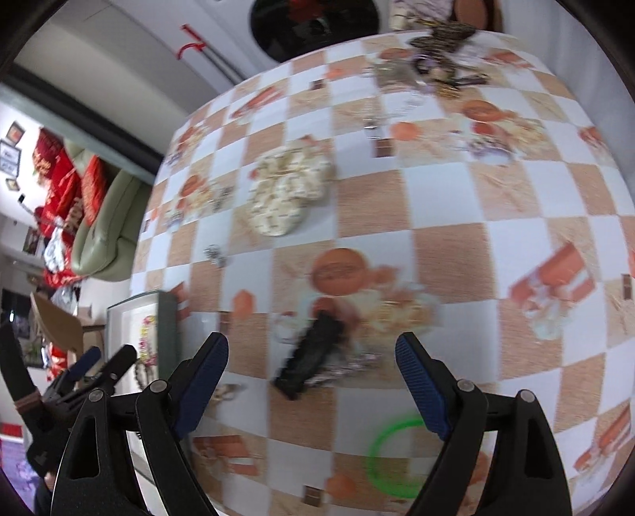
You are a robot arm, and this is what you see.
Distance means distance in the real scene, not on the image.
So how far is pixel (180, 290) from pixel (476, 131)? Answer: Close to 40.5 cm.
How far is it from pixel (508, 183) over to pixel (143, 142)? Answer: Estimated: 120.9 cm.
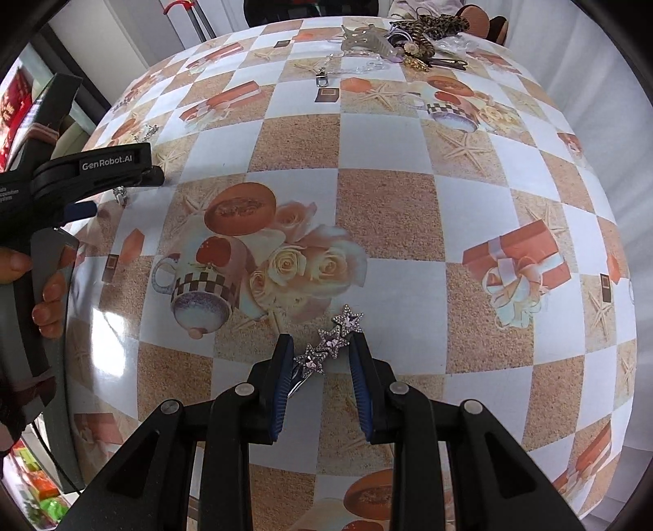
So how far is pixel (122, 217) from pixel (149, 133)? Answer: Close to 12.2 cm.
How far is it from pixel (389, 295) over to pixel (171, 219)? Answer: Estimated: 16.5 cm.
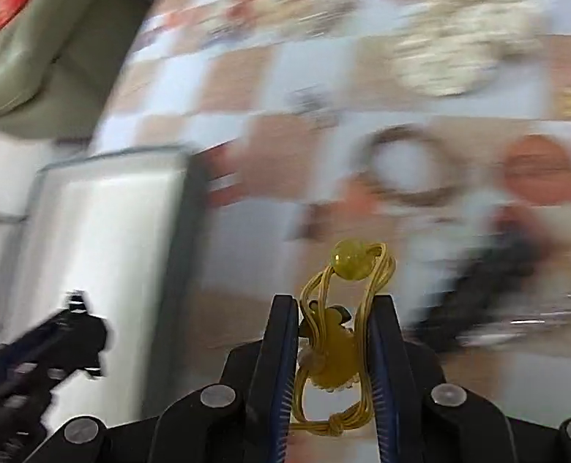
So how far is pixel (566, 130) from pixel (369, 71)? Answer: Close to 13.7 cm.
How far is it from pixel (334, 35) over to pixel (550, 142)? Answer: Estimated: 17.8 cm.
